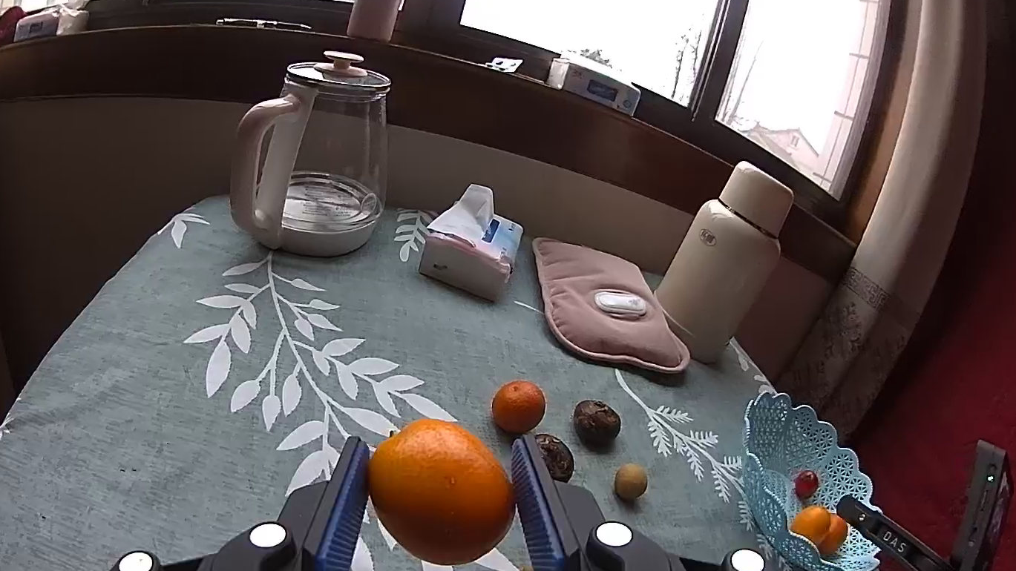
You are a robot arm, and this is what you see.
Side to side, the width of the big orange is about 3 centimeters.
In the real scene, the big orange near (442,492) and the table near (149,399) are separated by 25 centimeters, point to point.
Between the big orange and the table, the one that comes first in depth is the big orange.
